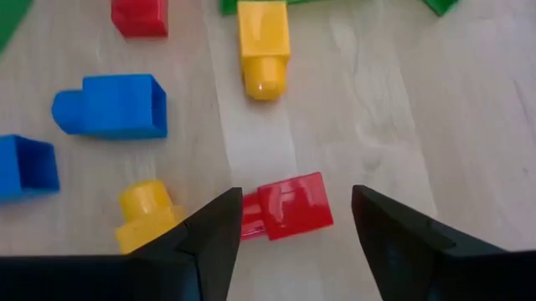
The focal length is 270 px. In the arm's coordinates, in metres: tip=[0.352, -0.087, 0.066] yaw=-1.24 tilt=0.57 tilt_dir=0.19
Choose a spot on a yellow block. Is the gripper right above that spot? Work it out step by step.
Yellow block: at (263, 22)
Going straight down, the gripper lands at: (282, 200)
Offset right in the picture ≈ -0.011 m
Offset up in the picture ≈ 0.105 m
Picture right, in the arm's axes = (cos(yaw), sin(yaw)) = (cos(-1.24), sin(-1.24)) = (0.325, -0.946)
Picture up, in the arm's axes = (-sin(yaw), cos(yaw)) = (0.946, 0.325)
Move = offset right × picture right + offset up × picture up = -0.011 × (0.325, -0.946) + 0.105 × (0.946, 0.325) = (0.096, 0.045) m
New position = tip + move = (0.352, -0.087) + (0.096, 0.045) = (0.448, -0.042) m
Distance to move = √(0.096² + 0.045²) = 0.106 m
Lined up (within 0.02 m)? 0.106 ≥ 0.02, so no
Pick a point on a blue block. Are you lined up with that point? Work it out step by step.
Blue block: at (28, 170)
Going straight down, the gripper lands at: (282, 200)
Offset right in the picture ≈ -0.141 m
Offset up in the picture ≈ 0.015 m
Picture right, in the arm's axes = (cos(yaw), sin(yaw)) = (cos(-1.24), sin(-1.24)) = (0.325, -0.946)
Picture up, in the arm's axes = (-sin(yaw), cos(yaw)) = (0.946, 0.325)
Move = offset right × picture right + offset up × picture up = -0.141 × (0.325, -0.946) + 0.015 × (0.946, 0.325) = (-0.032, 0.138) m
New position = tip + move = (0.352, -0.087) + (-0.032, 0.138) = (0.320, 0.051) m
Distance to move = √((-0.032)² + 0.138²) = 0.142 m
Lined up (within 0.02 m)? 0.142 ≥ 0.02, so no
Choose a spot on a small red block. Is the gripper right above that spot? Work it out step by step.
Small red block: at (138, 15)
Going straight down, the gripper lands at: (282, 200)
Offset right in the picture ≈ -0.089 m
Offset up in the picture ≈ 0.112 m
Picture right, in the arm's axes = (cos(yaw), sin(yaw)) = (cos(-1.24), sin(-1.24)) = (0.325, -0.946)
Picture up, in the arm's axes = (-sin(yaw), cos(yaw)) = (0.946, 0.325)
Move = offset right × picture right + offset up × picture up = -0.089 × (0.325, -0.946) + 0.112 × (0.946, 0.325) = (0.077, 0.121) m
New position = tip + move = (0.352, -0.087) + (0.077, 0.121) = (0.429, 0.034) m
Distance to move = √(0.077² + 0.121²) = 0.143 m
Lined up (within 0.02 m)? 0.143 ≥ 0.02, so no
